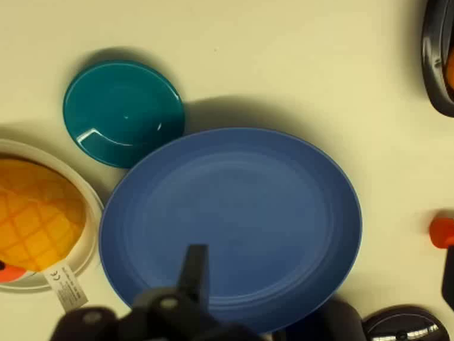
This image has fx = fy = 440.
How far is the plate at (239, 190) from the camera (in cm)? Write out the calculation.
Actual size ≈ 24.4 cm
Edge pixels: (110, 198), (357, 251)
Apparent size = sqrt((357 - 110)^2 + (251 - 198)^2) = 253 px
Distance = focal length * actual size / apparent size = 440 * 24.4 / 253 = 42.4 cm
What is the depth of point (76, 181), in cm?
37.9
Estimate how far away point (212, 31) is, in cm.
34.7
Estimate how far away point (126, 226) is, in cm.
41.4
